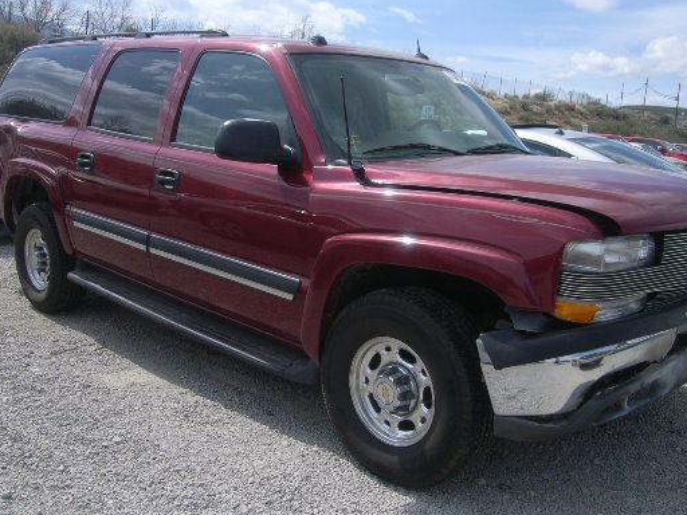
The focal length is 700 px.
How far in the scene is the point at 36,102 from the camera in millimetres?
5324

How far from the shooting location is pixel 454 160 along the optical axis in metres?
3.37

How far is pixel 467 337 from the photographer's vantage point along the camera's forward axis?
2.74 meters

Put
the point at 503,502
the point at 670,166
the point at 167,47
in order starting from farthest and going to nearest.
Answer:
the point at 670,166, the point at 167,47, the point at 503,502

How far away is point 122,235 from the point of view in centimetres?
433

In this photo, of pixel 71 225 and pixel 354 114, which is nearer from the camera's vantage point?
pixel 354 114

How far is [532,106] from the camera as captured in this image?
189 ft

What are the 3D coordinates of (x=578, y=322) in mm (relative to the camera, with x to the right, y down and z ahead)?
(862, 238, 2541)

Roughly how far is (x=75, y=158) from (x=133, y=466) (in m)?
2.31

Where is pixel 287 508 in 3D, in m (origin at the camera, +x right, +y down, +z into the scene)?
(-0.23, 1.03, 2.89)

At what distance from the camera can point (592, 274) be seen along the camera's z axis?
248cm

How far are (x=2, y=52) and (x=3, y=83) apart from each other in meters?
30.2

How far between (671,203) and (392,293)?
1.18m

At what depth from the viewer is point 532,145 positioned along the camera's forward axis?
7.64m

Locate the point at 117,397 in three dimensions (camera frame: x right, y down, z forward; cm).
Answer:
(-125, 78, 395)

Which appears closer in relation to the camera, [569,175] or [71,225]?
[569,175]

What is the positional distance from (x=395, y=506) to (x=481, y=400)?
604 mm

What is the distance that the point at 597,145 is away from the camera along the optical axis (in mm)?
7728

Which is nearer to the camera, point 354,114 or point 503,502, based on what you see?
point 503,502

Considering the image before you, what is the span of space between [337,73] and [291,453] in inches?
75.9

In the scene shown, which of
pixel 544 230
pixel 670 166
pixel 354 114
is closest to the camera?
pixel 544 230

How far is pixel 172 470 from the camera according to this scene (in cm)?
318

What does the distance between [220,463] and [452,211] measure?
62.5 inches
